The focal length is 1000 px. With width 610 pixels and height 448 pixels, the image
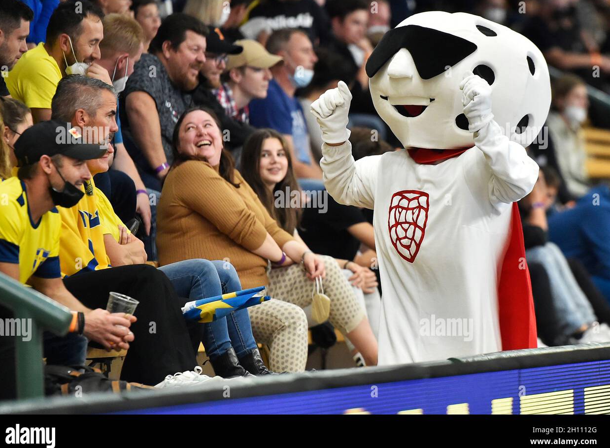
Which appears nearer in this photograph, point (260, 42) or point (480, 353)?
point (480, 353)

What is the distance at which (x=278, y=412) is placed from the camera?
3028mm

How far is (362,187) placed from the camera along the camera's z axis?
413 centimetres

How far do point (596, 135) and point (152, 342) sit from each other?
8.73 metres

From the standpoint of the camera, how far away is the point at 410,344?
153 inches

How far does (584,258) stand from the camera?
24.6 ft

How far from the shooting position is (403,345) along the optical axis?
390 centimetres

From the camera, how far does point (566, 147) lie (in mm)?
9838

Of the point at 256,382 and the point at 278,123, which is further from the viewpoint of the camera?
the point at 278,123

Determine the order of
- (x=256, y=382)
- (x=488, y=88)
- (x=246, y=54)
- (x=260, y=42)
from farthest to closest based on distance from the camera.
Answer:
(x=260, y=42), (x=246, y=54), (x=488, y=88), (x=256, y=382)

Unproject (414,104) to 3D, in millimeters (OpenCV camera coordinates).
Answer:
(429, -470, 3937)

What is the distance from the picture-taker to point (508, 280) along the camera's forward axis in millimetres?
3925

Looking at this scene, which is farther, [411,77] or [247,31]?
[247,31]

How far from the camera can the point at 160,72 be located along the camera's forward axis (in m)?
5.25

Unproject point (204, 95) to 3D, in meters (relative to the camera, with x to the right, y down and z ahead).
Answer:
(-0.57, -0.73, 5.68)

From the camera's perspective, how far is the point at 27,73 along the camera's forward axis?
14.1 feet

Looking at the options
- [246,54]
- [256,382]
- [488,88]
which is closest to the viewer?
[256,382]

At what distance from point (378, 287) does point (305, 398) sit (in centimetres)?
291

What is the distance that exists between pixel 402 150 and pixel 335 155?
0.91 ft

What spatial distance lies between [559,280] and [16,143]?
4313 millimetres

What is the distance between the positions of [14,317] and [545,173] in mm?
5814

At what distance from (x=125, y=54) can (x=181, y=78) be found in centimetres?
54

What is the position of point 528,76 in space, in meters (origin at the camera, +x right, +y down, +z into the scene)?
(0.89, -0.58, 3.97)
